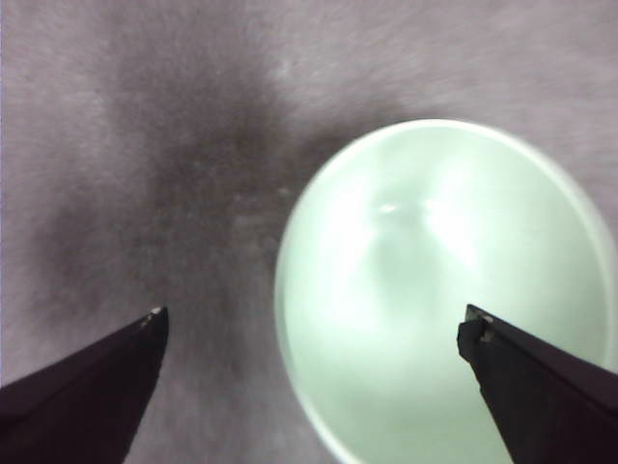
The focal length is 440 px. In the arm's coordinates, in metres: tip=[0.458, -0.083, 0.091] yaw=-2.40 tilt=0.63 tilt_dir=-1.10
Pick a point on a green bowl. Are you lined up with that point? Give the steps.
Green bowl: pixel (436, 217)
Going straight down, the gripper lands at: (301, 325)
Offset right in the image ≈ 0.070 m
Offset up in the image ≈ 0.053 m
Image right, in the arm's axes = (cos(yaw), sin(yaw)) = (cos(-2.40), sin(-2.40)) = (-0.737, -0.675)
Image up, in the arm's axes = (-sin(yaw), cos(yaw)) = (0.675, -0.737)
Move = offset right * image right + offset up * image up = 0.070 * (-0.737, -0.675) + 0.053 * (0.675, -0.737) = (-0.016, -0.086) m
New position = tip + move = (0.458, -0.083) + (-0.016, -0.086) = (0.442, -0.169) m
Distance to move = sqrt((-0.016)^2 + (-0.086)^2) = 0.087 m
Lined up (within 0.02 m)? 0.087 >= 0.02, so no
